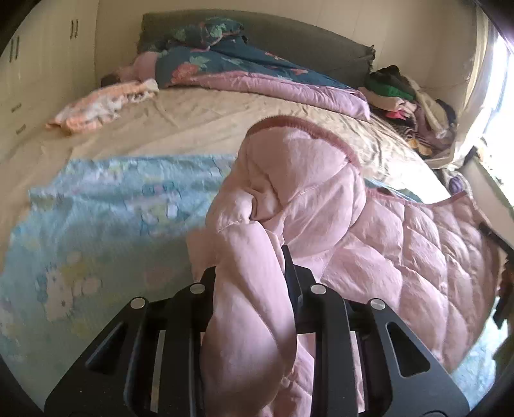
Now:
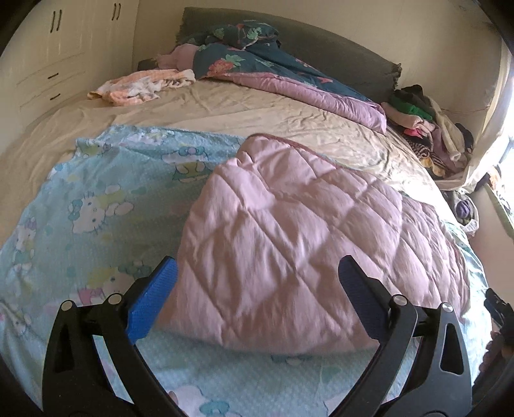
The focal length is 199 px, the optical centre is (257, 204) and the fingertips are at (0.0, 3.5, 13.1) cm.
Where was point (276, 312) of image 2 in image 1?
out of view
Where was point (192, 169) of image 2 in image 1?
[163, 216]
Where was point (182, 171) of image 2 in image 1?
[150, 220]
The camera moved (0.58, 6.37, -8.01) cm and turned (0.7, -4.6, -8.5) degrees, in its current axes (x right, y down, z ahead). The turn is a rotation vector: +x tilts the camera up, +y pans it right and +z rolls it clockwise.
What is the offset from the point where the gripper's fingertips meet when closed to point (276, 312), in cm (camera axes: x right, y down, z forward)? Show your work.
In image 1: out of view, so can't triangulate
Estimated depth ≈ 13.9 cm
Right of the camera ≈ 1.5 cm
Down from the camera ≈ 8.5 cm
From the fingertips = (right, down, depth) − fingertips = (1.5, 8.5, 13.9) − (0.0, 3.5, 13.1) = (1.5, 5.0, 0.8) cm
Would closing now pinch that exact spot? no
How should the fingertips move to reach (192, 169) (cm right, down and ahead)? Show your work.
In image 1: (163, 216)
Lens distortion: small
Without the rotation = (163, 216) rotated by (-0.7, 4.6, 8.5) degrees = (181, 206)
Parallax in y = 206 − 169 = 37 px
Pixels from centre = 206 − 204 = 2 px
Depth = (focal length × move down − pixels from centre × move ahead) / parallax = (199 × 6.37 − 2 × (-8.01)) / 37 = (1267.63 − (-16.02)) / 37 = 1283.65 / 37 = 34.7 cm
Right of the camera ≈ -11.7 cm
Down from the camera ≈ -6.4 cm
From the fingertips = (right, down, depth) − fingertips = (-11.7, -6.4, 34.7) − (0.0, 3.5, 13.1) = (-11.7, -9.9, 21.6) cm
Would closing now pinch that exact spot? no
